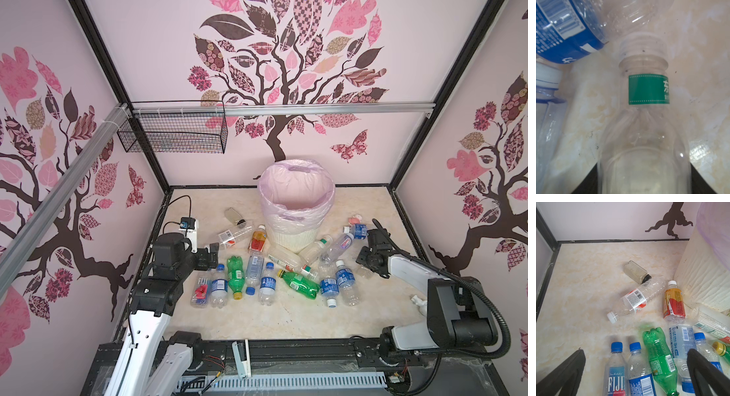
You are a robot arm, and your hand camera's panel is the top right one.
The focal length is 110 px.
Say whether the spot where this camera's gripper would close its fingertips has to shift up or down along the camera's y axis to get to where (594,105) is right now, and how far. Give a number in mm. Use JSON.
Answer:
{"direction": "up", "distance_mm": 38}

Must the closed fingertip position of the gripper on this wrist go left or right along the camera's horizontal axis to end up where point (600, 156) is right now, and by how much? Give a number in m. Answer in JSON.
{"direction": "left", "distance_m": 0.046}

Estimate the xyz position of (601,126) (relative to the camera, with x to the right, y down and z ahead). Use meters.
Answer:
(-0.036, 0.031, 0.130)

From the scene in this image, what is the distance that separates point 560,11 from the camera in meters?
0.076

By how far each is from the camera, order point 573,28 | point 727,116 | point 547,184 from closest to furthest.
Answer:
point 573,28
point 727,116
point 547,184

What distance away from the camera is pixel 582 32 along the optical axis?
0.085 meters

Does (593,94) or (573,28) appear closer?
(573,28)

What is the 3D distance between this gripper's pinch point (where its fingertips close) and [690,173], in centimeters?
3.9

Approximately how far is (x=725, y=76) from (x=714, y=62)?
0.061 ft

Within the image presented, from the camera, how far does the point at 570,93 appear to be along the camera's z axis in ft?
0.449

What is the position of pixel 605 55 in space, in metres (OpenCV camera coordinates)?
(-0.032, -0.045, 0.130)

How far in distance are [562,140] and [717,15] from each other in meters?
0.223

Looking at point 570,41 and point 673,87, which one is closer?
point 570,41

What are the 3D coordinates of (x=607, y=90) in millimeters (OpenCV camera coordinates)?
(-29, -7, 130)

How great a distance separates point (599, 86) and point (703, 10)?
5.67 inches

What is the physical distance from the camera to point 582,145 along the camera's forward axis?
0.134m

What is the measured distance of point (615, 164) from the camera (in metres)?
0.093

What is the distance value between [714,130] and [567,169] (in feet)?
0.558

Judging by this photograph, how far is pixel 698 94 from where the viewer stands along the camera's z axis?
0.112 meters

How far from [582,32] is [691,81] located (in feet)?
0.361

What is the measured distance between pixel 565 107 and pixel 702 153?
0.525ft

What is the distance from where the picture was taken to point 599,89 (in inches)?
5.16

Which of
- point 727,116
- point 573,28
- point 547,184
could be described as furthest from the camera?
point 547,184

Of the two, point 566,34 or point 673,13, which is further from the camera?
point 673,13

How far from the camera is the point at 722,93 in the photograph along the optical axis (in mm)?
108

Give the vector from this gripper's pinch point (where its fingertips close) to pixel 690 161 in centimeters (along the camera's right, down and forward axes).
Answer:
(5.2, 1.7, 1.7)

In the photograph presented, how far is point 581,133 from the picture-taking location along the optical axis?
5.28 inches
